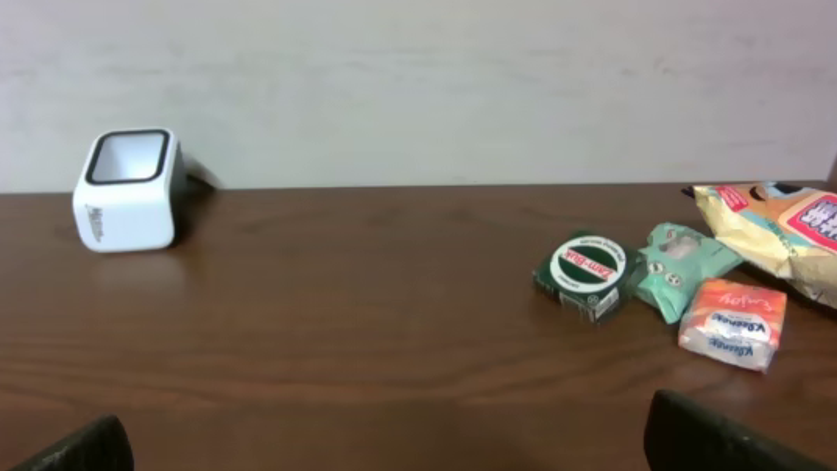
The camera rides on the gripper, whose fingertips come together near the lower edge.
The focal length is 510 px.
Of the small orange packet near (733, 320) and the crinkled turquoise plastic packet near (688, 258), the manipulator's fingertips sit nearer to the small orange packet.
